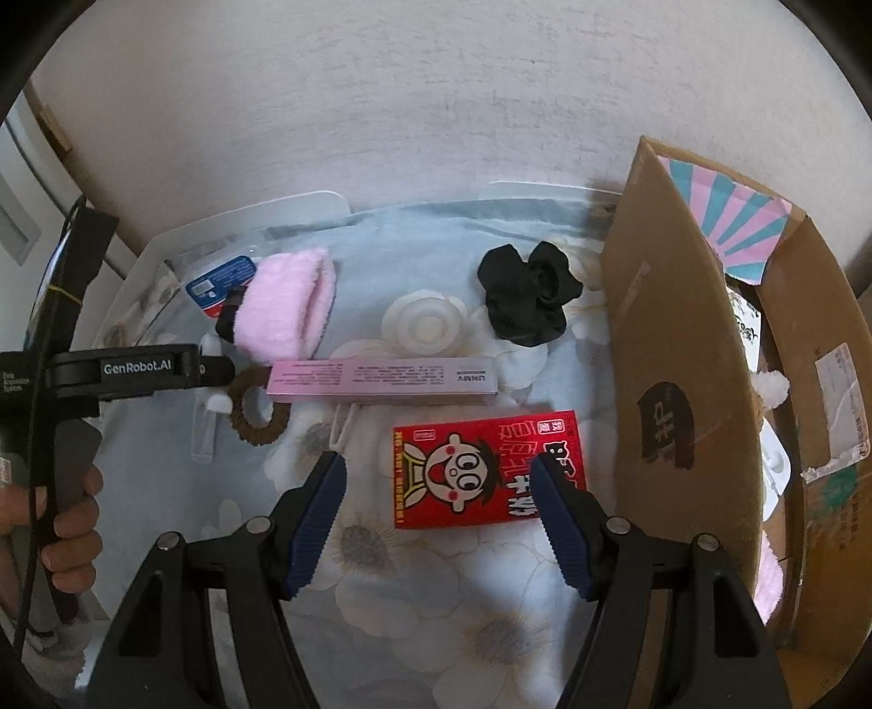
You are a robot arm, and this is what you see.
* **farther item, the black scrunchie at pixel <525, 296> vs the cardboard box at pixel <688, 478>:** The black scrunchie.
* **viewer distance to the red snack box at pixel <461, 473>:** 143 mm.
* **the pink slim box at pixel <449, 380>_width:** 25 mm.
